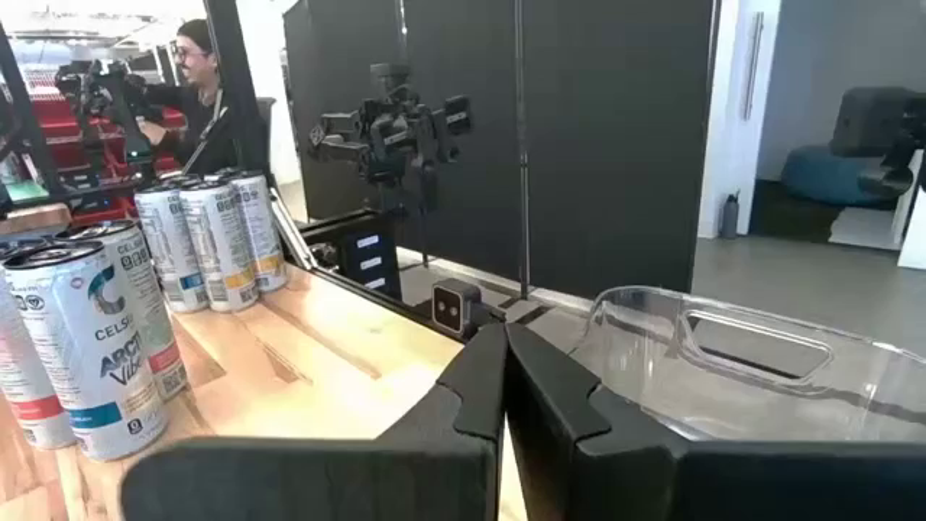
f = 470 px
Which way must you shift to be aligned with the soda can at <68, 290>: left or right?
left
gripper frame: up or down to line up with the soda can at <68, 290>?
down
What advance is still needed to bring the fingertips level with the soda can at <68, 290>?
7.2 inches
